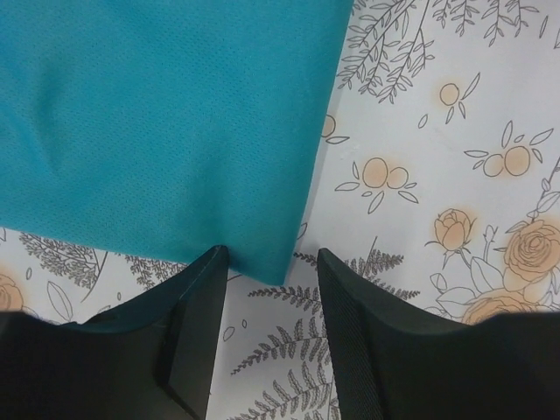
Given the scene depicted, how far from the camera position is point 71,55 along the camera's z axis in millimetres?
130

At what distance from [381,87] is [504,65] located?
0.05 meters

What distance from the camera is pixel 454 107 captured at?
140 millimetres

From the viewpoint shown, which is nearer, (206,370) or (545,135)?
(206,370)

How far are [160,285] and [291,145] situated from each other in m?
0.07

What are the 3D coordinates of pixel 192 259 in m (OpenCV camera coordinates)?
(-0.036, 0.021, 0.152)

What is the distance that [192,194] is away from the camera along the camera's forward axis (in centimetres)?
14.4

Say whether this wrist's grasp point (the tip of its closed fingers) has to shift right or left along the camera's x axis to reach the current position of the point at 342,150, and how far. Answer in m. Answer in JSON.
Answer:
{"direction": "right", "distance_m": 0.030}

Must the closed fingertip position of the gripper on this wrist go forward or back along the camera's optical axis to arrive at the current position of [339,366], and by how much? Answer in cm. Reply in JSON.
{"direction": "back", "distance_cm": 5.0}

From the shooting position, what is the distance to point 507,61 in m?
0.14

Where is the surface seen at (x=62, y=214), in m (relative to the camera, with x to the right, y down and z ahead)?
(-0.089, 0.001, 0.144)

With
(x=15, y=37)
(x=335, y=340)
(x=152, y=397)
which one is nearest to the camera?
(x=152, y=397)

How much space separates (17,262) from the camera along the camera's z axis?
0.15 meters

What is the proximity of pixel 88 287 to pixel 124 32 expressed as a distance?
11.0cm

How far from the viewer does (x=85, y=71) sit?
0.13 metres

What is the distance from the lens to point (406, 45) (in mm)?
135

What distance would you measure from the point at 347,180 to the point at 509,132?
0.231 feet

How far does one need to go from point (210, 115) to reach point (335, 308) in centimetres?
8.7

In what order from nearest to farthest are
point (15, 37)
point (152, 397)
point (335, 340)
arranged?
point (152, 397), point (335, 340), point (15, 37)

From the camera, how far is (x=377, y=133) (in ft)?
0.47

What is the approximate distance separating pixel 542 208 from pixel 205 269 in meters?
0.15

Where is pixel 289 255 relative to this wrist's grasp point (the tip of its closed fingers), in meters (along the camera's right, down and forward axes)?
(0.008, 0.000, 0.002)

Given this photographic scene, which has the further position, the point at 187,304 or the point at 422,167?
the point at 422,167

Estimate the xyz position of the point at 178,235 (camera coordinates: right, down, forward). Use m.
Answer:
(-0.040, 0.010, 0.148)

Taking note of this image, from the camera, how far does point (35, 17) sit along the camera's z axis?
12.5cm

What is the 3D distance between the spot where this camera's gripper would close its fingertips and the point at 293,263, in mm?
13
